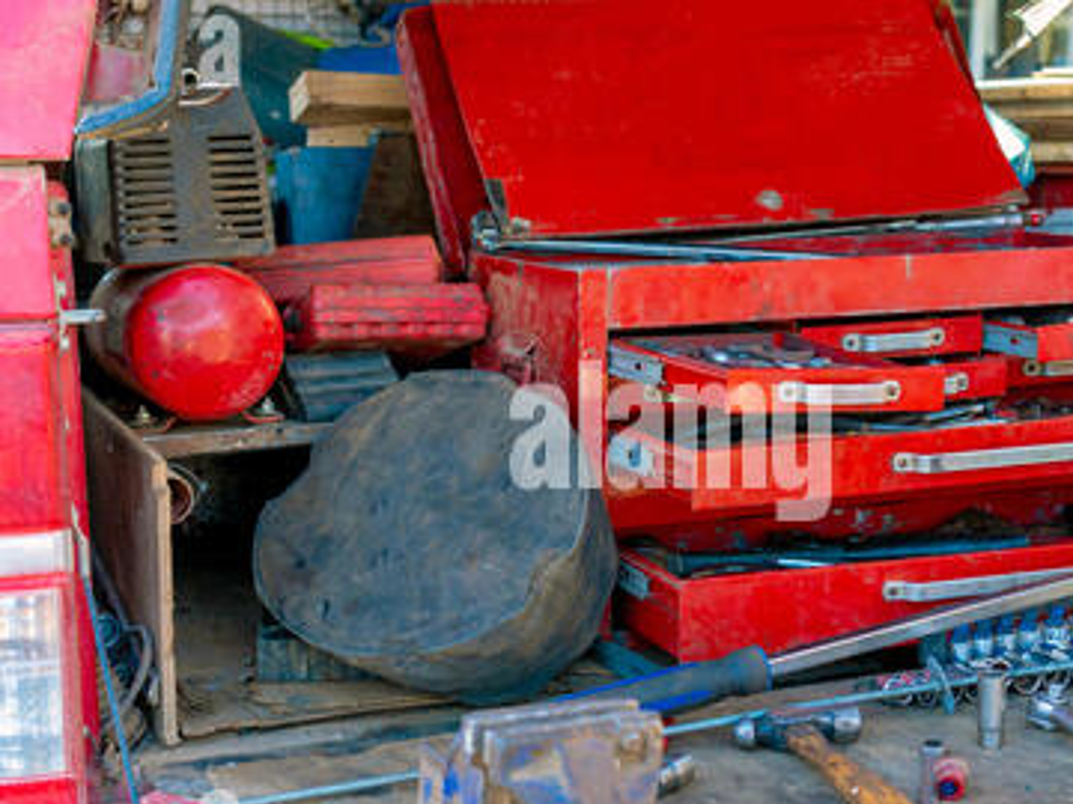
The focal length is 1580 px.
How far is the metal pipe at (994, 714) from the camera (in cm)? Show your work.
Edges: (994, 667), (989, 750)
True span ≈ 11.7 cm
Span in pixels = √((994 − 989)² + (750 − 667)²) = 83 px
Depth = focal length × true span / span in pixels = 1580 × 11.7 / 83 = 222.7 cm
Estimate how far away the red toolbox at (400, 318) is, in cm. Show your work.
Edges: (285, 316), (489, 316)
True span ≈ 37.3 cm
Span in pixels = 489 − 285 = 204 px
Depth = focal length × true span / span in pixels = 1580 × 37.3 / 204 = 288.9 cm
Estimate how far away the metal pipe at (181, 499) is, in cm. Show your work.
Edges: (176, 465), (181, 525)
True span ≈ 9.9 cm
Span in pixels = √((181 − 176)² + (525 − 465)²) = 60 px
Depth = focal length × true span / span in pixels = 1580 × 9.9 / 60 = 260.7 cm
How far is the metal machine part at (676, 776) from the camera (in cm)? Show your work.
Edges: (691, 756), (658, 797)
True span ≈ 6.9 cm
Span in pixels = √((691 − 658)² + (797 − 756)²) = 53 px
Depth = focal length × true span / span in pixels = 1580 × 6.9 / 53 = 205.7 cm
